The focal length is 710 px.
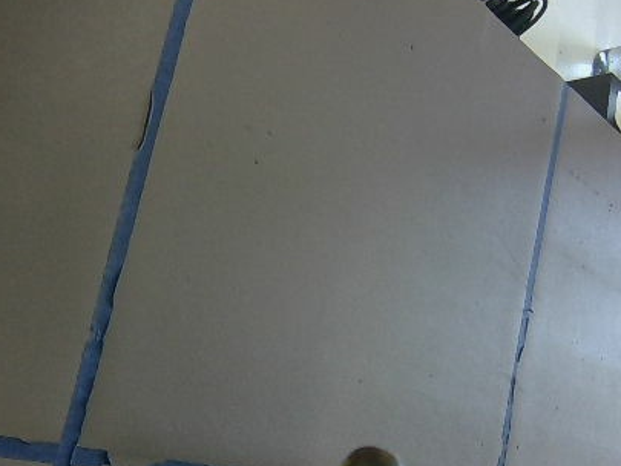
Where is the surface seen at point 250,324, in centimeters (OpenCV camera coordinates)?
(-3.6, 5.5, 42.6)

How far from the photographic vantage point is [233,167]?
1.382 ft

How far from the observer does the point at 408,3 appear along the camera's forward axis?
538mm

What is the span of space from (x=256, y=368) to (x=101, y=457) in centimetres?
10.9

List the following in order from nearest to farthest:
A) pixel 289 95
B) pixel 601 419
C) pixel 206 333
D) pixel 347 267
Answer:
pixel 206 333 → pixel 289 95 → pixel 347 267 → pixel 601 419

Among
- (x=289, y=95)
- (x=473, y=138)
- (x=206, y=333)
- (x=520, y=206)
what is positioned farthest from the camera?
(x=520, y=206)

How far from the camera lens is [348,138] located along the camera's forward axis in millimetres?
490

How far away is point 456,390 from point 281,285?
20.3 centimetres

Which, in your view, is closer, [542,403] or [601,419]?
[542,403]

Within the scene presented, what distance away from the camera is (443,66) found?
0.565 metres

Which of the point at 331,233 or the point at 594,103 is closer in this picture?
the point at 331,233

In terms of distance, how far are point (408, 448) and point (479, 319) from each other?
0.128 m

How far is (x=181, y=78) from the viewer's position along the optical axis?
0.399 meters

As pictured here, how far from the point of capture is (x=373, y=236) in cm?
50.4

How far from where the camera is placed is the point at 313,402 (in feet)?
1.506

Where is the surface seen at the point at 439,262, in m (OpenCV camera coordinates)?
(0.099, 0.023, 0.554)

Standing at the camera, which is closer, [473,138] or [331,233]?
[331,233]

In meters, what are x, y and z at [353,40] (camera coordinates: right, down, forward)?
(0.029, -0.130, 0.495)

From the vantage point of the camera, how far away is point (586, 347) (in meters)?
0.714

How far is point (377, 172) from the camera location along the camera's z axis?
1.668 feet

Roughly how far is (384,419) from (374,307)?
81mm

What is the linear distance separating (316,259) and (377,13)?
183 millimetres

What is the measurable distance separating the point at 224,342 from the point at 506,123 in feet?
1.118
